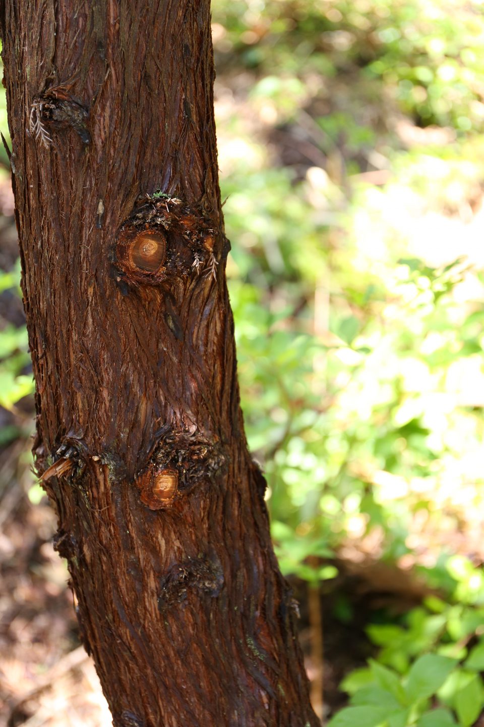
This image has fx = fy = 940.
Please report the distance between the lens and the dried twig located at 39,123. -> approximately 491 mm
